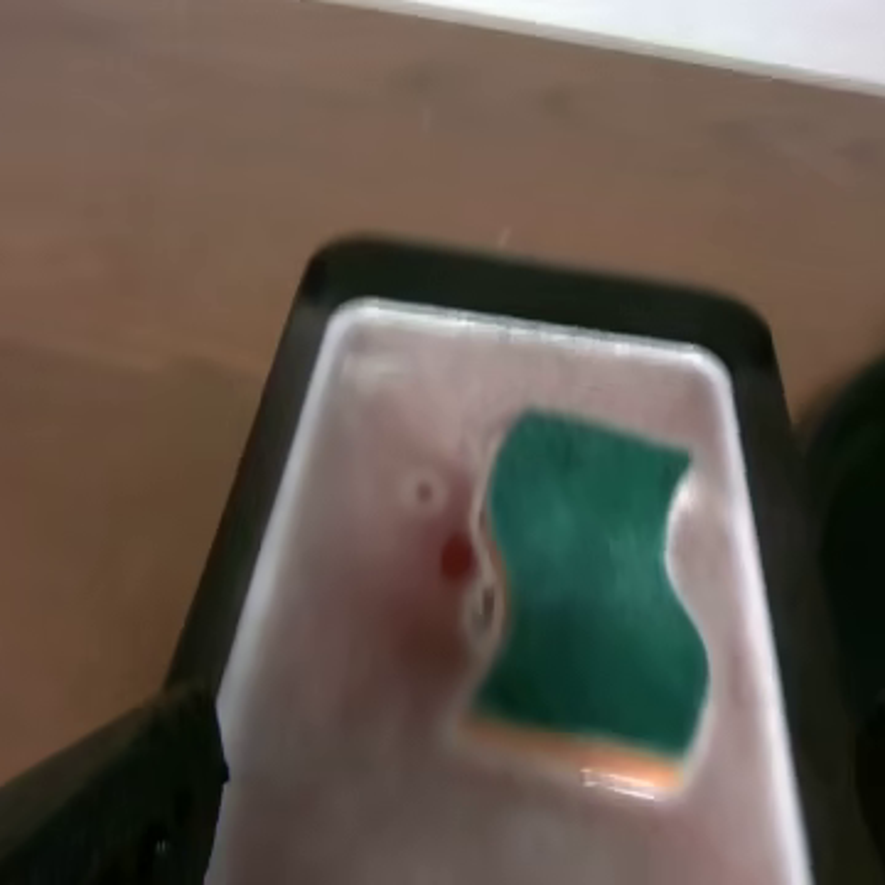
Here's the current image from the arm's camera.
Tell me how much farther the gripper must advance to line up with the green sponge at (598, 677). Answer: 12.1 centimeters.
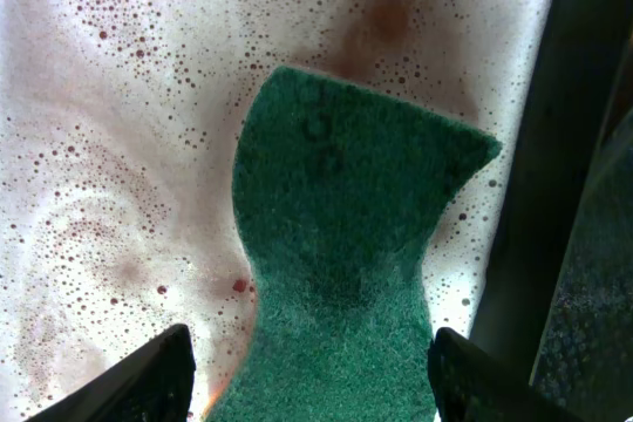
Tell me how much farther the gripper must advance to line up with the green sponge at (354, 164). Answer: 2.7 centimeters.
